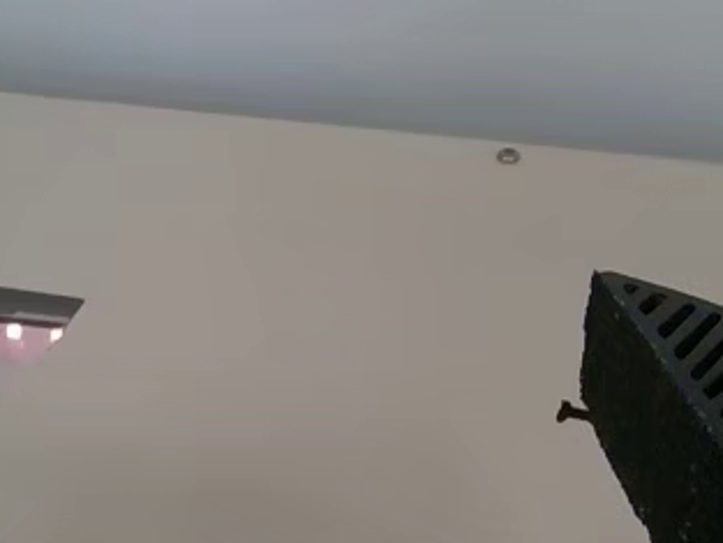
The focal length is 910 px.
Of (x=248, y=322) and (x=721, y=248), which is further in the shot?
(x=721, y=248)

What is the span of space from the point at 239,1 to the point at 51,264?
0.758ft

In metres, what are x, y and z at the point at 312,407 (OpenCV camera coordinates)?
(-0.021, 0.059, 0.390)

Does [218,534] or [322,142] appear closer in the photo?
[218,534]

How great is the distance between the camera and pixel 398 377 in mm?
404

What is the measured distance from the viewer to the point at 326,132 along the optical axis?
1.924 ft

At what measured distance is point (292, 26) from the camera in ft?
1.987

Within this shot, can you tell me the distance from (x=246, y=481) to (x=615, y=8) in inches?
14.37

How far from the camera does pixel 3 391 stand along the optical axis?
40.2 cm

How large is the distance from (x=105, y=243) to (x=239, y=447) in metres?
0.172

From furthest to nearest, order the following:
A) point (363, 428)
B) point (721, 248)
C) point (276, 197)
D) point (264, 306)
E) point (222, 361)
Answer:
point (276, 197), point (721, 248), point (264, 306), point (222, 361), point (363, 428)

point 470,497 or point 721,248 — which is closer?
point 470,497

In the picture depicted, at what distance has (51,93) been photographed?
67.9cm

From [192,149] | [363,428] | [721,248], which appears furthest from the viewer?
[192,149]

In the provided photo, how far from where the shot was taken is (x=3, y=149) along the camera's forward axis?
577 millimetres

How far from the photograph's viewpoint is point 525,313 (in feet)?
1.435

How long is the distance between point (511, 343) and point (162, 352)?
6.38 inches

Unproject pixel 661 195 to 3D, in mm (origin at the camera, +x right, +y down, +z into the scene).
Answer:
(170, -43, 520)

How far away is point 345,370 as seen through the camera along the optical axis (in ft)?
1.340

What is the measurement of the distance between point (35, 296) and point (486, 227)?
23.9 centimetres

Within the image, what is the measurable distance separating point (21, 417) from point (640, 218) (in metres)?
0.333

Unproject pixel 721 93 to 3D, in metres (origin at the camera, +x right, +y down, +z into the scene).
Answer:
(0.220, -0.108, 0.562)

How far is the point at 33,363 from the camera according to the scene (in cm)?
41.5
